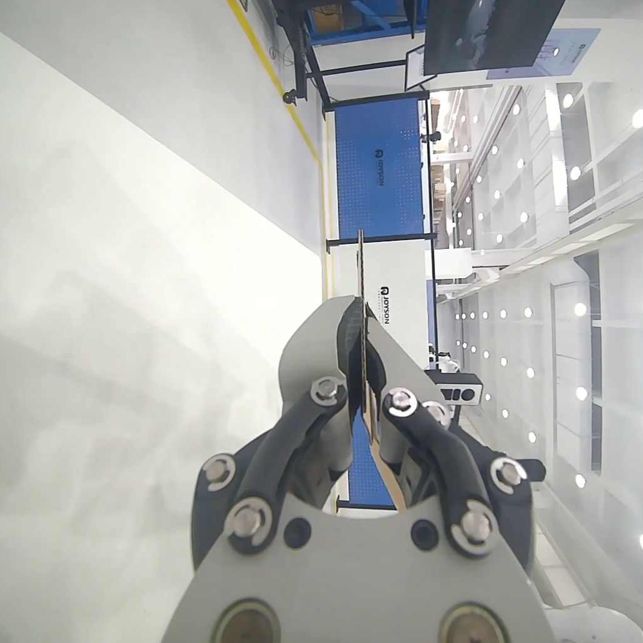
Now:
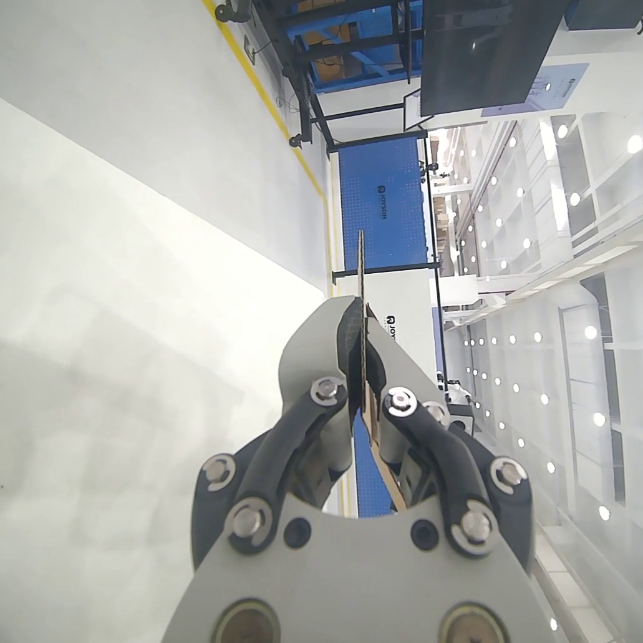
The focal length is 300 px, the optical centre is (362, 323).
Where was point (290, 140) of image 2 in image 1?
[284, 95]
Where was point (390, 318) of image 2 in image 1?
[384, 288]
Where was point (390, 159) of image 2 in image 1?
[388, 121]
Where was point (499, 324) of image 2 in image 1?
[491, 298]
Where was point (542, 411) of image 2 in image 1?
[527, 384]
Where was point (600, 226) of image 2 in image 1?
[599, 202]
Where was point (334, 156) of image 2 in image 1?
[330, 115]
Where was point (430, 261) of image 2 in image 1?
[426, 231]
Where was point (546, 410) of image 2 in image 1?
[531, 383]
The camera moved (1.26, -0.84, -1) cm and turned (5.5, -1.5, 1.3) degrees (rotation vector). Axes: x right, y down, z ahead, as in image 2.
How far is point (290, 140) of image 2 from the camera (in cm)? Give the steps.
In image 1: (284, 95)
Lens distortion: too large to triangulate
Depth by eye ≈ 224.1 cm
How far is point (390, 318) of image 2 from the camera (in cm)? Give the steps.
In image 1: (384, 288)
Lens distortion: small
Corrected for the turn = (384, 288) rotated by (-5.5, 1.5, -1.3) degrees = (391, 316)
Parallax in y = 316 − 318 = -2 px, too small to triangulate
Depth by eye ≈ 315.3 cm
